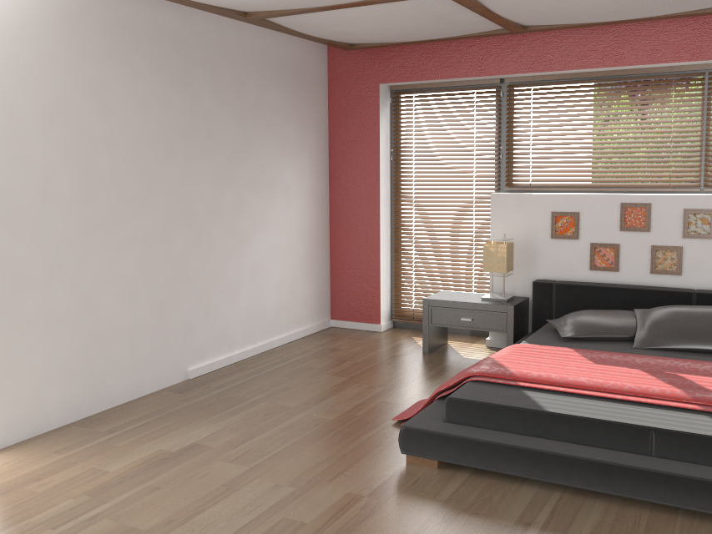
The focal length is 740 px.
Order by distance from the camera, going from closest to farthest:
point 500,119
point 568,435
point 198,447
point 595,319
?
point 568,435, point 198,447, point 595,319, point 500,119

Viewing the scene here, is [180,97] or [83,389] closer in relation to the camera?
[83,389]

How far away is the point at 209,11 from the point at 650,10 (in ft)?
8.79

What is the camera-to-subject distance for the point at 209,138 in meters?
5.04

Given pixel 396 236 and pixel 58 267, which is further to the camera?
pixel 396 236

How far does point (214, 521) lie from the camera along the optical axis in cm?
297

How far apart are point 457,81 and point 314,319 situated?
233cm

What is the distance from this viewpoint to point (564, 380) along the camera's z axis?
12.0ft

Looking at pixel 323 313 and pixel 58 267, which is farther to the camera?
pixel 323 313

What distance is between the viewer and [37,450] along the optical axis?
3733 millimetres

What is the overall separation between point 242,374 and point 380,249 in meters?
1.80

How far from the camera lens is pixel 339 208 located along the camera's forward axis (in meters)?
6.46

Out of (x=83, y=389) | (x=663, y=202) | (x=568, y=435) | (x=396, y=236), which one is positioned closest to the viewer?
(x=568, y=435)

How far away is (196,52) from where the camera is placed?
487 cm

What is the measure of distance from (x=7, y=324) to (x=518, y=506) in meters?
2.62

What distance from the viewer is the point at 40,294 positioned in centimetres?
390

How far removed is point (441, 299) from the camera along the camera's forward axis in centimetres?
552

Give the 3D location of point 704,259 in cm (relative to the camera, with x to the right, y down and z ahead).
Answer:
(236, -5, 505)

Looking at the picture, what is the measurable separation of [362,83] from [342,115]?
12.7 inches

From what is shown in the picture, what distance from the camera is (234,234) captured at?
535cm

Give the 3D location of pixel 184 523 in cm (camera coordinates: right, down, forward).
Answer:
(-68, 102, 295)

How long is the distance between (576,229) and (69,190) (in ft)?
11.4

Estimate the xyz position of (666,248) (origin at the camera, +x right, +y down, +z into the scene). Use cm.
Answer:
(214, -13, 514)
